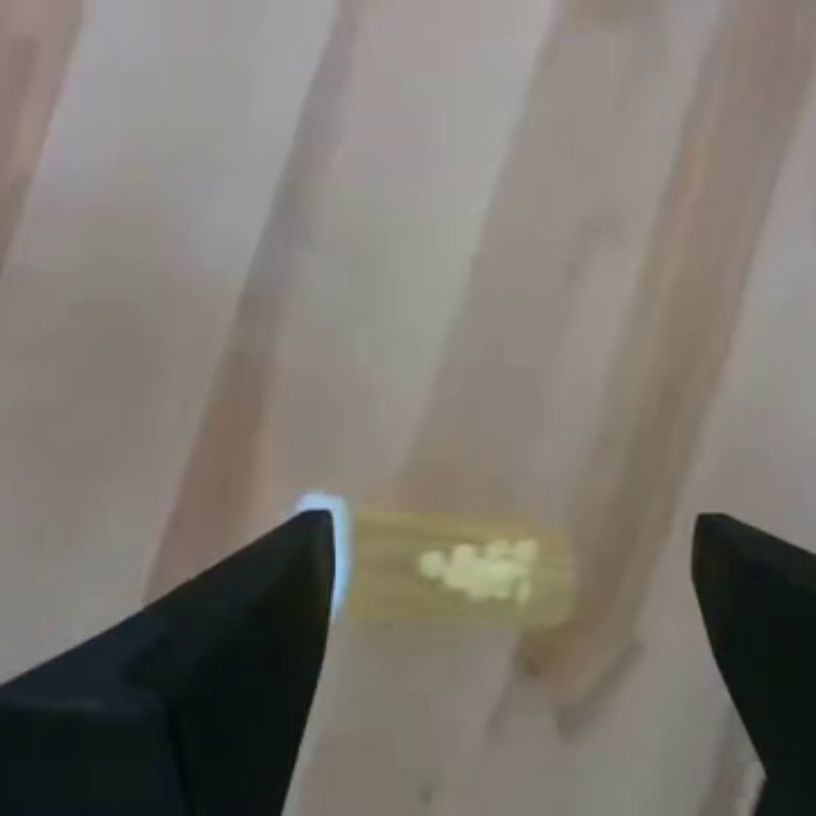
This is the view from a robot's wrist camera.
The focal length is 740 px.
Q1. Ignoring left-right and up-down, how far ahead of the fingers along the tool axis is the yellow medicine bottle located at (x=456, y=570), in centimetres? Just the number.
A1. 5.6

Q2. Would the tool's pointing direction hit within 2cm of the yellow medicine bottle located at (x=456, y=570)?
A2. no

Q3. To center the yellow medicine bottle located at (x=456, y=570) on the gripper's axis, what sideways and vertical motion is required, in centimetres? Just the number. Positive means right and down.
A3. -0.9, 3.9

